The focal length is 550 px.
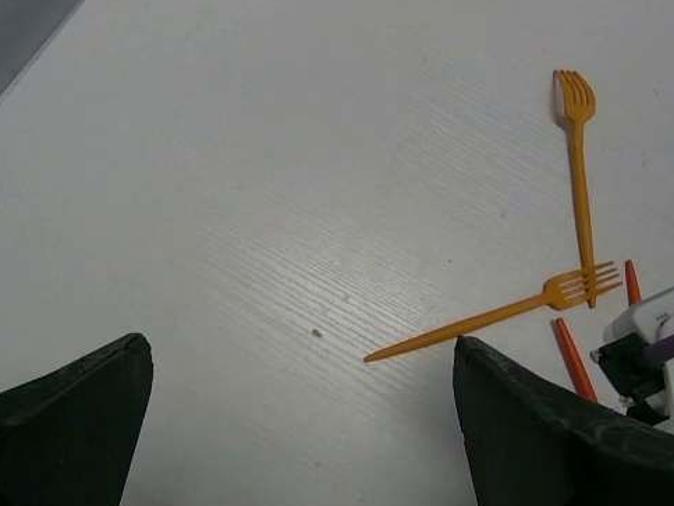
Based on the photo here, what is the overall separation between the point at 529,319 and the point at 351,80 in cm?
20.3

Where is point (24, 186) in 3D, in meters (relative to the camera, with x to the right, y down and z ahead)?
(-0.196, -0.042, 0.338)

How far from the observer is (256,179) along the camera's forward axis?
360mm

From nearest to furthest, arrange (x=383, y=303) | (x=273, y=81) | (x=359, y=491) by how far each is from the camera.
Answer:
(x=359, y=491) < (x=383, y=303) < (x=273, y=81)

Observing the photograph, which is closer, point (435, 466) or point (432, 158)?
point (435, 466)

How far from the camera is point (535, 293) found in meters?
0.368

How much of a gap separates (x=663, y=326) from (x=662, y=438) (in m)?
0.132

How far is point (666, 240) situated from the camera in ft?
1.287

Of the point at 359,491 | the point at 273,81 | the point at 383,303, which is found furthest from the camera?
the point at 273,81

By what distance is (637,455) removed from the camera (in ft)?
0.223

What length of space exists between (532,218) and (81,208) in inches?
11.72

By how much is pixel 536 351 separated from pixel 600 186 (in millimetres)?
131

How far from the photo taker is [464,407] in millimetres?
136

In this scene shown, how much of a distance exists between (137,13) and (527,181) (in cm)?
29.3

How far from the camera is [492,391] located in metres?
0.114

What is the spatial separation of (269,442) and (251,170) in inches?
6.80

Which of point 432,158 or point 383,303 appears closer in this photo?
point 383,303

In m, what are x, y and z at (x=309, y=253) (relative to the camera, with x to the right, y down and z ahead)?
(-0.018, 0.000, 0.352)

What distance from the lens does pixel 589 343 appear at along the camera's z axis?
36.5 centimetres

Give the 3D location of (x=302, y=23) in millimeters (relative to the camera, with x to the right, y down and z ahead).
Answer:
(-24, -162, 395)

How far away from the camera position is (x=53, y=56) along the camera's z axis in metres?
0.363

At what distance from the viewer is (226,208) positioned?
1.155 ft

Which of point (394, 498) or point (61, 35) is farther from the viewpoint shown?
point (61, 35)
